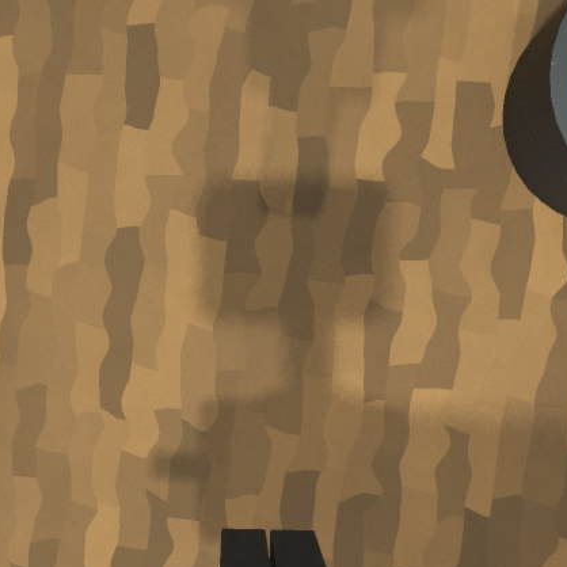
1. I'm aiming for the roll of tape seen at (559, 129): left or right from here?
right
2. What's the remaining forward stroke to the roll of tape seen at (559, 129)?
6.0 centimetres
